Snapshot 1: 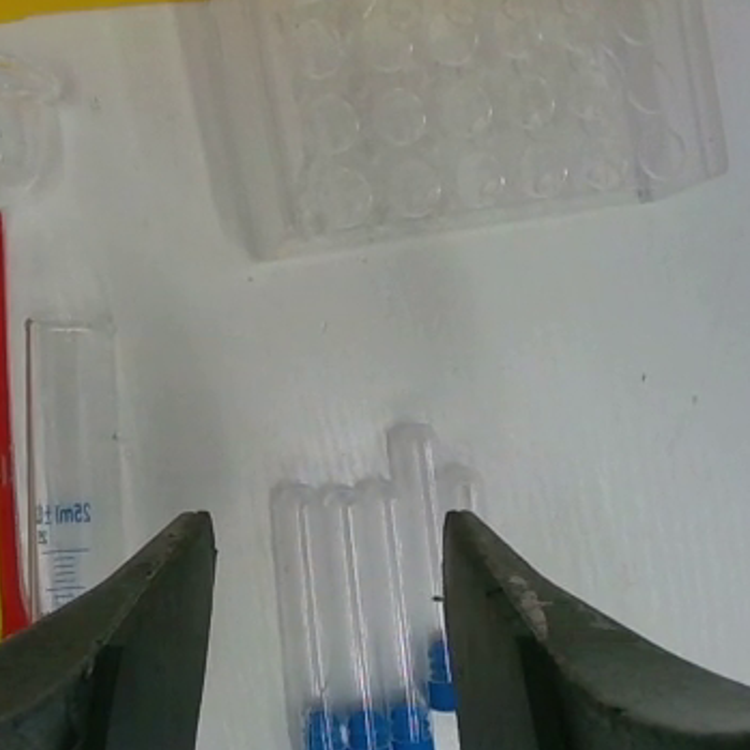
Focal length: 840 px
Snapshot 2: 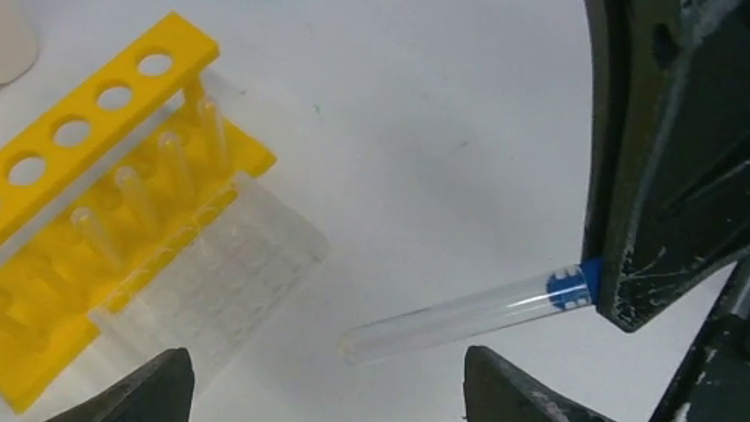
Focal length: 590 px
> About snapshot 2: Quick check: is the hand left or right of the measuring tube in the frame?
left
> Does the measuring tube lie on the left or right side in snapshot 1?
left
